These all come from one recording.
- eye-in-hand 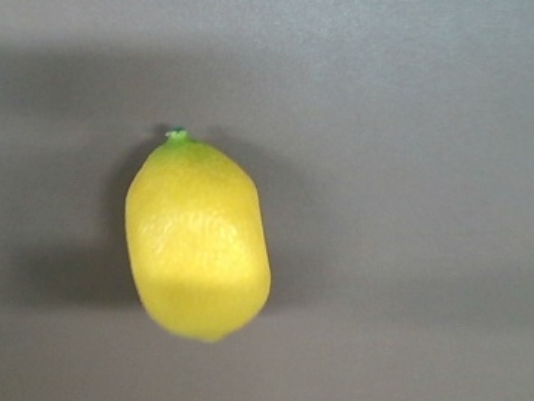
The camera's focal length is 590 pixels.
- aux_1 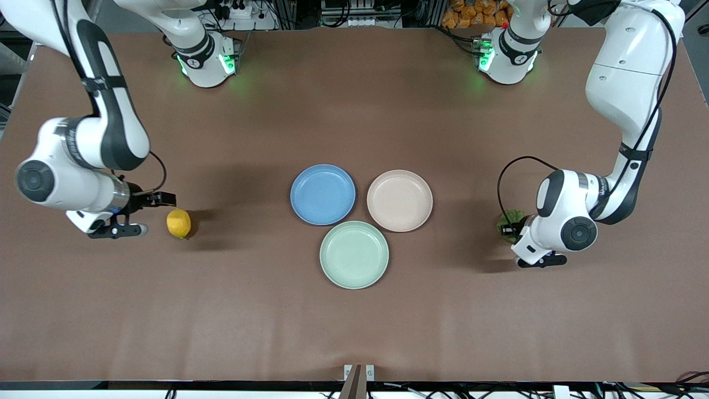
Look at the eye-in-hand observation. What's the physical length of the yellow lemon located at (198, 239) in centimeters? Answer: Tip to tip, the yellow lemon located at (198, 239) measures about 9.3 cm.
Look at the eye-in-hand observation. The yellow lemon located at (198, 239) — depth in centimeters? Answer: The yellow lemon located at (198, 239) is at a depth of 22.7 cm.
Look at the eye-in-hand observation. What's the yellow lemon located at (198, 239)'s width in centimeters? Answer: Width-wise, the yellow lemon located at (198, 239) comes in at 5.5 cm.
